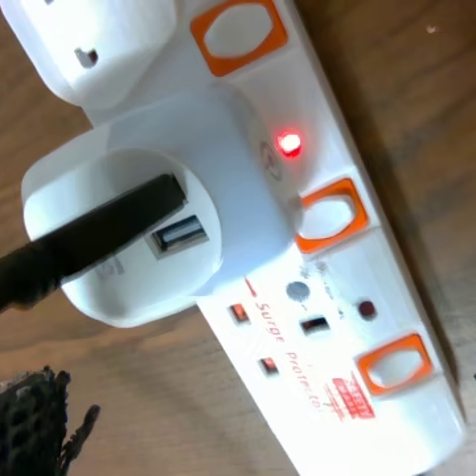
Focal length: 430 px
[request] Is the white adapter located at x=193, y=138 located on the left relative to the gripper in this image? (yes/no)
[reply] yes
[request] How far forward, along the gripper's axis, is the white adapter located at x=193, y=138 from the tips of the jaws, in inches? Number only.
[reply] 0.7
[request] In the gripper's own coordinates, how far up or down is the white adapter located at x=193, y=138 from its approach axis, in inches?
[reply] 2.1 up
